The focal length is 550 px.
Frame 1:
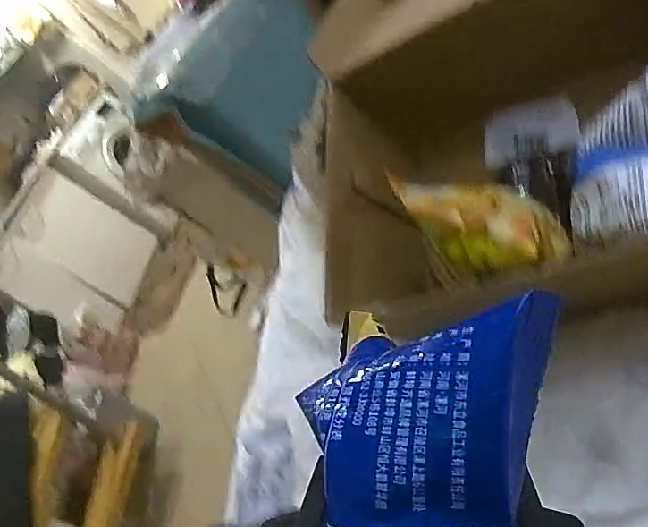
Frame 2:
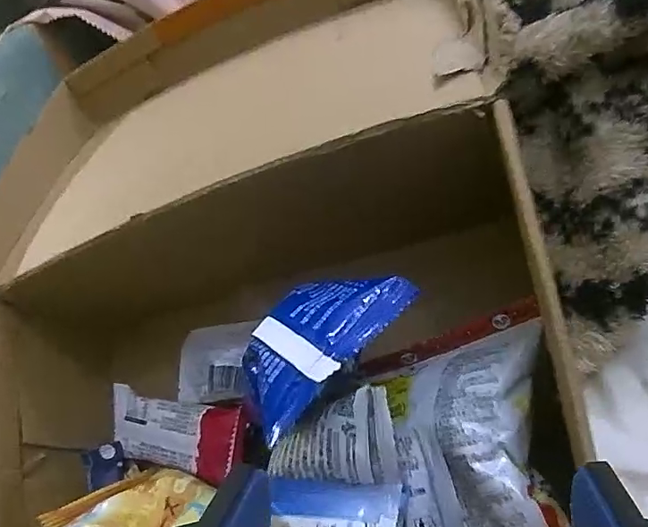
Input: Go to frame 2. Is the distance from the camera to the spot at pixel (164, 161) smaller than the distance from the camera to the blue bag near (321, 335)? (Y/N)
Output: N
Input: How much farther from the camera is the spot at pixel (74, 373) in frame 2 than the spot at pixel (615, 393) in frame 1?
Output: 2.5 inches
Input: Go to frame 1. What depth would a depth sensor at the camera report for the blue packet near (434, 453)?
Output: 3.2 inches
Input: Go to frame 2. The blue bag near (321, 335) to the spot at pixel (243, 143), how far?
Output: 3.7 inches
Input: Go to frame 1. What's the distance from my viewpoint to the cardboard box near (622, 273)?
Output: 8.9 inches
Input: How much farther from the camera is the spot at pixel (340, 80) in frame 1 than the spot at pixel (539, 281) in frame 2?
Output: 8.5 inches
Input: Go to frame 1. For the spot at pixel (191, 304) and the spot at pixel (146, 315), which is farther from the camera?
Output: the spot at pixel (146, 315)
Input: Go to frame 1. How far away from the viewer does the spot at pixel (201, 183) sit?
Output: 40.5 inches
